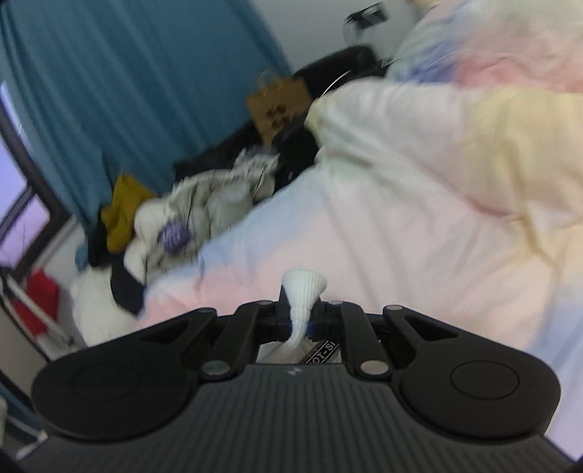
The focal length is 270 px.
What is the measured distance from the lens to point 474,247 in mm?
206

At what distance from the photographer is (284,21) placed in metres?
1.207

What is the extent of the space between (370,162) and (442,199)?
5.20 inches

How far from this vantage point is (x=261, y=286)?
0.275 metres

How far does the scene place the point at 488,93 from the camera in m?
0.225

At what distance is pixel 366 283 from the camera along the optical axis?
0.733 feet

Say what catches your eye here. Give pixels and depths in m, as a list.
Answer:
- blue curtain (127, 91): 1.012 m
- pastel quilt (437, 203): 0.262 m
- brown paper bag (280, 105): 1.181 m

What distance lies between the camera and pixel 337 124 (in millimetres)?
433

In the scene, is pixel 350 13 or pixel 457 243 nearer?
pixel 457 243

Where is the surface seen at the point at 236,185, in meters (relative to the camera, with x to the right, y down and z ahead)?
(-0.212, -0.150, 0.918)

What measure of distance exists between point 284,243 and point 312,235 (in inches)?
1.27

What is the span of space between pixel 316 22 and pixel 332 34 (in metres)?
0.114

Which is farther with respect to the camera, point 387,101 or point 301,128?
point 301,128

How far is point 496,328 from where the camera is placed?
14.8 centimetres

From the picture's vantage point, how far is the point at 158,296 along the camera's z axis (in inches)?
12.93

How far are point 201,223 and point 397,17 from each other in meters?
1.119

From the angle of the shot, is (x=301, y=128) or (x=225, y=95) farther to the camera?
(x=225, y=95)

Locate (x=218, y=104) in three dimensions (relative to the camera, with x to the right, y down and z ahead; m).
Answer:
(-0.420, -0.665, 1.301)
